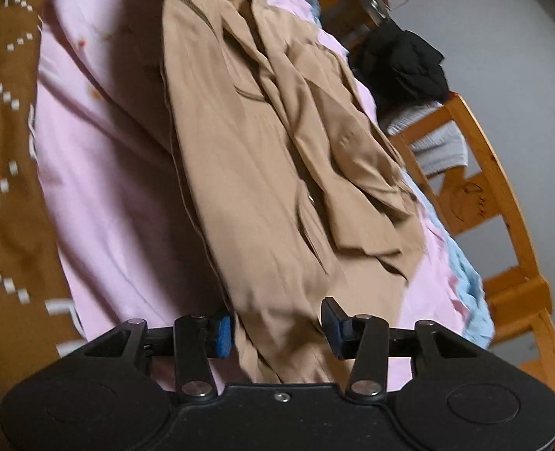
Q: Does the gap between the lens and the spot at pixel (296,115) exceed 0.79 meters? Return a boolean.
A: false
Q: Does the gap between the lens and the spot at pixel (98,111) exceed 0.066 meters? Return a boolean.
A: true
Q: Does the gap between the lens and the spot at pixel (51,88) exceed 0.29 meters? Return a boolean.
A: false
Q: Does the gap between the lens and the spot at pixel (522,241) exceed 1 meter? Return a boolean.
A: false
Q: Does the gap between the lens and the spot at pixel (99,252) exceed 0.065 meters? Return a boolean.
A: true
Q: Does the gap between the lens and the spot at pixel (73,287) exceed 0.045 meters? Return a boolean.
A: true
